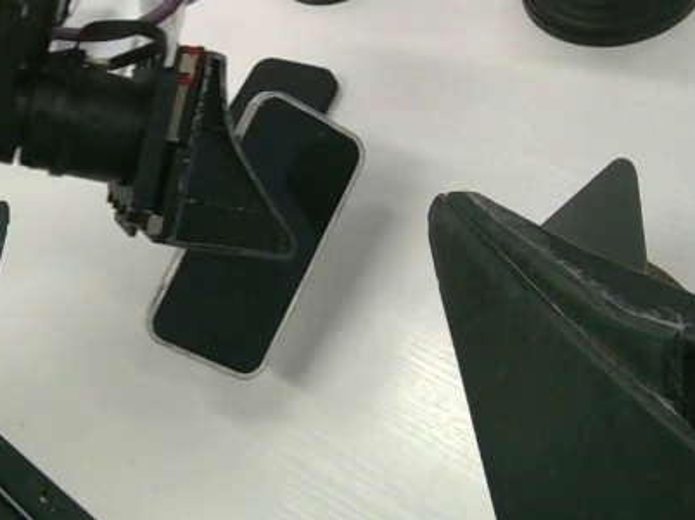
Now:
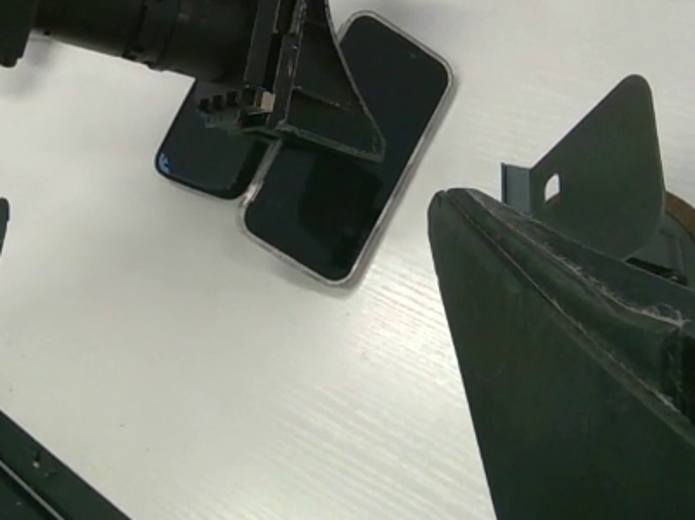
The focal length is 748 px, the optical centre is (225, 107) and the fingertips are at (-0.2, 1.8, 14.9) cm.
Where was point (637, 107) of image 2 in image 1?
[624, 187]
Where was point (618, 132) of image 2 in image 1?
[606, 207]
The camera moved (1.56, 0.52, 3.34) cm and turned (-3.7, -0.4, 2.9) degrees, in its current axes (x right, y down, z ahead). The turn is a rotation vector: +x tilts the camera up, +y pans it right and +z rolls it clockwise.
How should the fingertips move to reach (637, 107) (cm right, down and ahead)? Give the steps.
Same point in image 1: (624, 187)
Lens distortion: small, but the parallax is too slight for a reliable depth
Depth ~ 26.1 cm
Right of the camera = (x - centre x) * depth / focal length = (637 - 225) * 26.1 / 748 = 14.4 cm
Down from the camera = (y - centre y) * depth / focal length = (107 - 107) * 26.1 / 748 = 0.0 cm
From the fingertips = (right, down, depth) - fingertips = (14.4, 0.0, 26.1) - (-0.2, 1.8, 14.9) = (14.6, -1.8, 11.2) cm
Is that point where the fingertips would close? no
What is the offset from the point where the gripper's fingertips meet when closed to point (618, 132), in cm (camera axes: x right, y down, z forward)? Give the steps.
Same point in image 1: (606, 207)
Lens distortion: small
Corrected for the turn = (606, 207) rotated by (3.7, 0.4, -2.9) degrees = (614, 139)
Disparity in y = 139 - 132 = 7 px, too small to triangulate
Depth ~ 27.2 cm
Right of the camera = (x - centre x) * depth / focal length = (618 - 225) * 27.2 / 748 = 14.3 cm
Down from the camera = (y - centre y) * depth / focal length = (132 - 107) * 27.2 / 748 = 0.9 cm
From the fingertips = (right, down, depth) - fingertips = (14.3, 0.9, 27.2) - (-0.2, 1.8, 14.9) = (14.5, -0.9, 12.3) cm
Is that point where the fingertips would close? no
